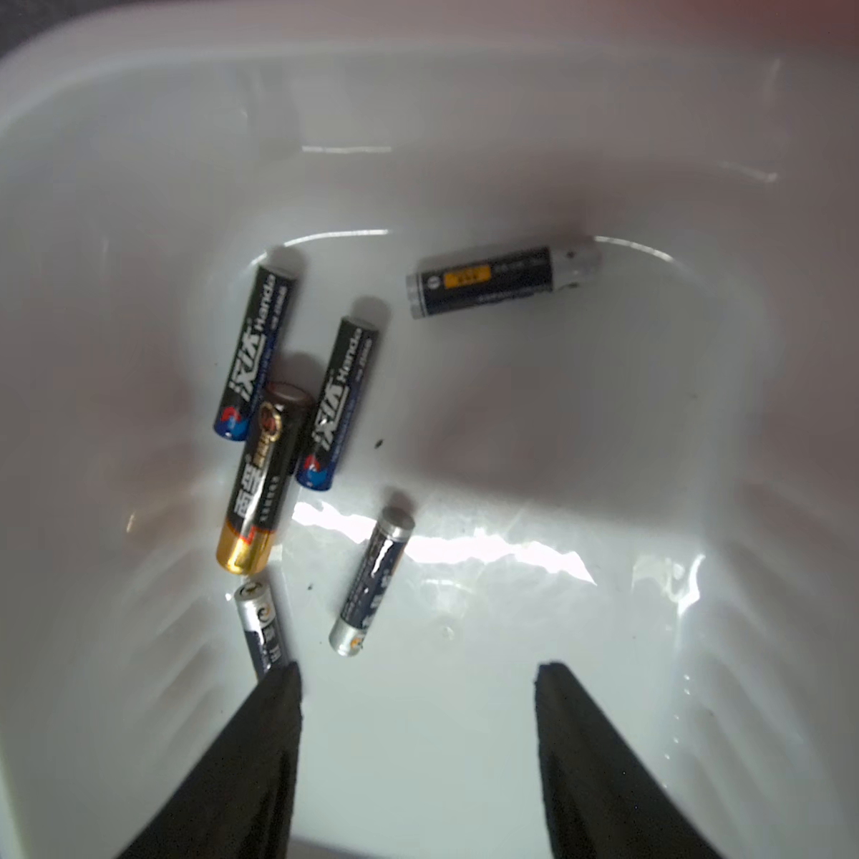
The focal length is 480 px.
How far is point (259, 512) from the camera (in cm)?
12.5
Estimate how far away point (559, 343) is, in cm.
11.7
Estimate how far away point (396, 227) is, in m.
0.114
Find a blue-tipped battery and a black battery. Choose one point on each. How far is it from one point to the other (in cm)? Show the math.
Blue-tipped battery: at (273, 288), depth ≈ 11.5 cm
Black battery: at (393, 529), depth ≈ 13.2 cm
Offset in the image plane ≈ 6.3 cm
Depth offset = 13.2 - 11.5 = 1.7 cm
Total distance = √(offset in the image plane² + depth offset²) = √(6.3² + 1.7²) = 6.5 cm
